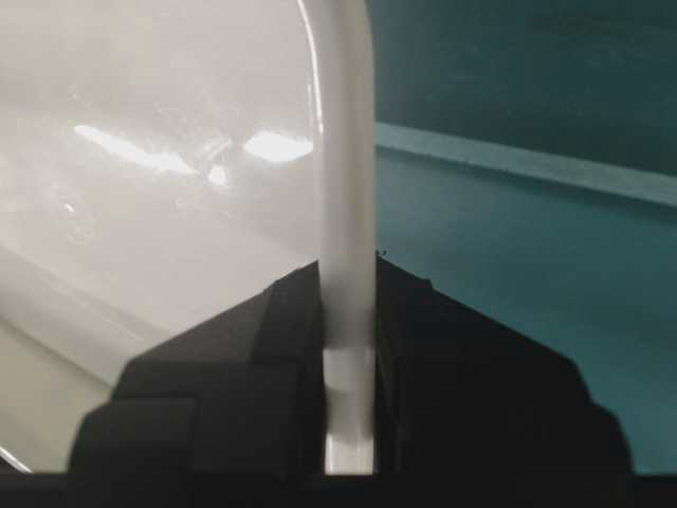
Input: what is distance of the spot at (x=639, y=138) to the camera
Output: Around 10.2 in.
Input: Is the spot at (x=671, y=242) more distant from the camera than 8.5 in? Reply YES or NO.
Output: YES.
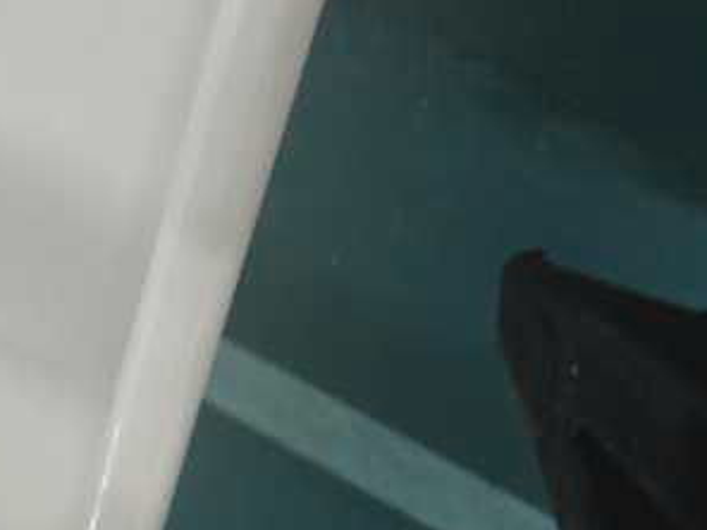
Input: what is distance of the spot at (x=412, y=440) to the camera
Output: Around 8.6 in.
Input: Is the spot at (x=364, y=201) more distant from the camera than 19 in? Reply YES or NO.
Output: NO.
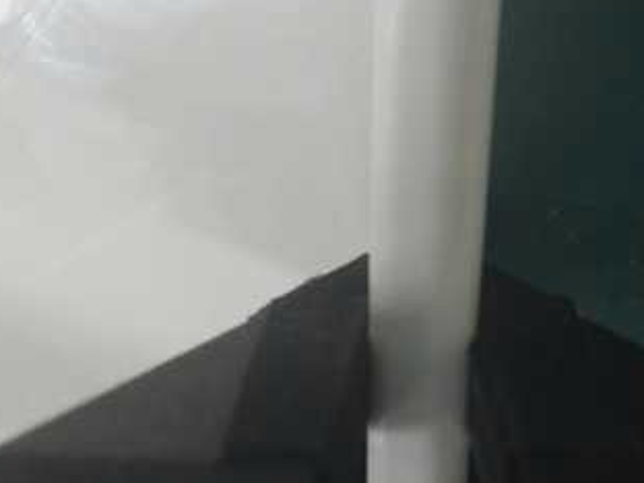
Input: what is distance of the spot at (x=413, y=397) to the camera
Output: Around 5.0 in.
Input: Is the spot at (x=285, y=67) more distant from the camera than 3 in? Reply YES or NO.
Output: YES.
